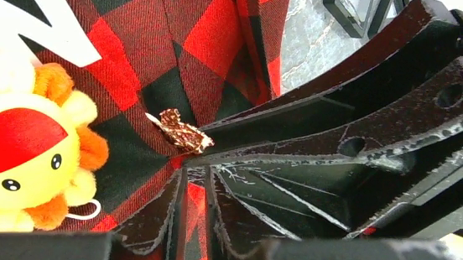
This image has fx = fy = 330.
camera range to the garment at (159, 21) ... 15 cm
